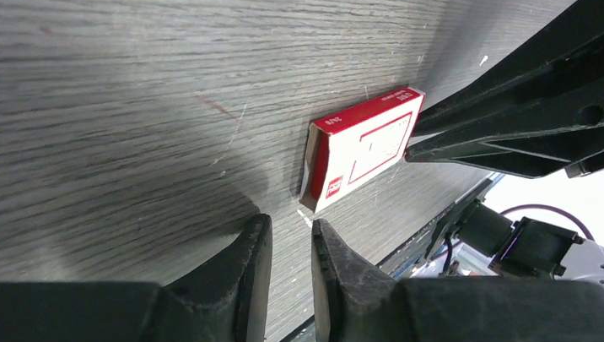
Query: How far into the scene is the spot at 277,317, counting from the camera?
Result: About 219 mm.
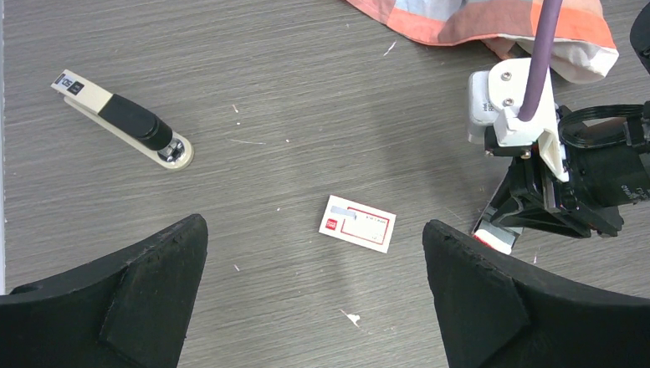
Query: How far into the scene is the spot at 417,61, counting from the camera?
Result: About 405 mm.
